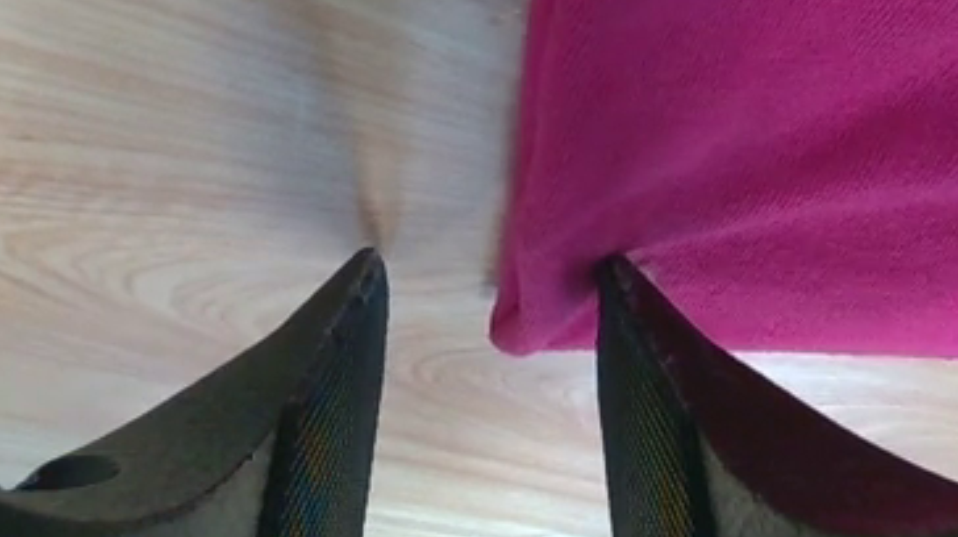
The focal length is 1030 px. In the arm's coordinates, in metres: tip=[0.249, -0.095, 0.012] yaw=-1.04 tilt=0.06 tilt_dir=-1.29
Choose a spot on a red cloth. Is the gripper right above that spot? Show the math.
Red cloth: pixel (927, 27)
Where the gripper would land: (487, 257)
Offset right in the image: about 0.047 m
Offset up in the image: about 0.051 m
Image right, in the arm's axes = (cos(yaw), sin(yaw)) = (cos(-1.04), sin(-1.04)) = (0.506, -0.862)
Image up, in the arm's axes = (-sin(yaw), cos(yaw)) = (0.862, 0.506)
Move = offset right * image right + offset up * image up = 0.047 * (0.506, -0.862) + 0.051 * (0.862, 0.506) = (0.068, -0.015) m
Target = tip + move = (0.249, -0.095) + (0.068, -0.015) = (0.317, -0.110) m
Length of the move = sqrt(0.068^2 + (-0.015)^2) = 0.070 m
Lined up (within 0.02 m)? 0.070 >= 0.02, so no
